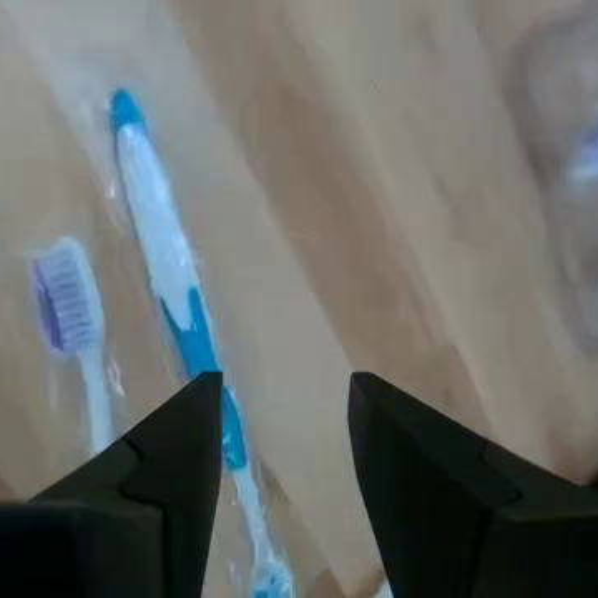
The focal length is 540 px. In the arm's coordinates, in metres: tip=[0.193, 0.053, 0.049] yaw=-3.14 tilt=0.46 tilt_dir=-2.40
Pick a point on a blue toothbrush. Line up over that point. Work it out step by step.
Blue toothbrush: pixel (170, 284)
Going straight down, the gripper lands at: (204, 353)
Error right in the image ≈ -0.010 m
Error up in the image ≈ 0.021 m
Image right, in the arm's axes = (cos(yaw), sin(yaw)) = (cos(-3.14), sin(-3.14)) = (-1.000, -0.002)
Image up, in the arm's axes = (-sin(yaw), cos(yaw)) = (0.002, -1.000)
Move = error right × image right + error up × image up = -0.010 × (-1.000, -0.002) + 0.021 × (0.002, -1.000) = (0.010, -0.021) m
Goal = tip + move = (0.193, 0.053) + (0.010, -0.021) = (0.203, 0.032) m
Distance to move = √(0.010² + (-0.021)²) = 0.023 m
Lined up before the move (within 0.02 m)? 0.023 ≥ 0.02, so no
